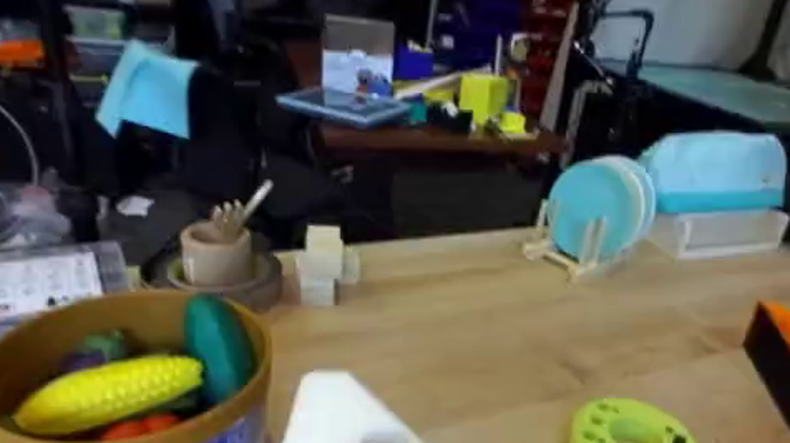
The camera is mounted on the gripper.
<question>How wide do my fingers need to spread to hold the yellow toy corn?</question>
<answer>3.0 cm</answer>
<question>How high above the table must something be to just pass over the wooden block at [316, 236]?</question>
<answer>6.1 cm</answer>
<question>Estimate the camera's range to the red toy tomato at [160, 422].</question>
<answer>31.5 cm</answer>
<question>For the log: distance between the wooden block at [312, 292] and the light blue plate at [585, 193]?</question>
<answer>33.1 cm</answer>
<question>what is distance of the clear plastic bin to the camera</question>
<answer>77.3 cm</answer>
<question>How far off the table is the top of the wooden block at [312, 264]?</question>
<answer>5.4 cm</answer>
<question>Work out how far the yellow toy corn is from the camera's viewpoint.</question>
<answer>30.2 cm</answer>
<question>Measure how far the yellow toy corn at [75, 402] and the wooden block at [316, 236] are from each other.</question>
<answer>29.1 cm</answer>
